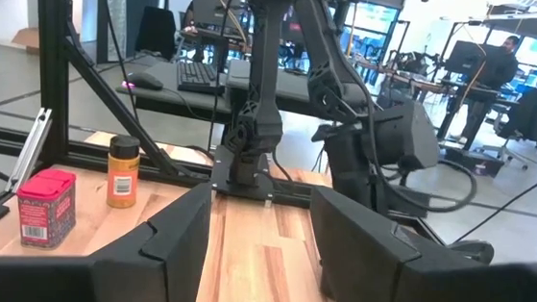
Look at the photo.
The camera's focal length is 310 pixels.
Q1. Would you say the bottle is left or right of the gripper? Tell me briefly.
A1. I'm going with left.

Q2. Forward gap along the tool axis between gripper tips and the bottle? (in cm) Tell me briefly.
A2. 34.3 cm ahead.

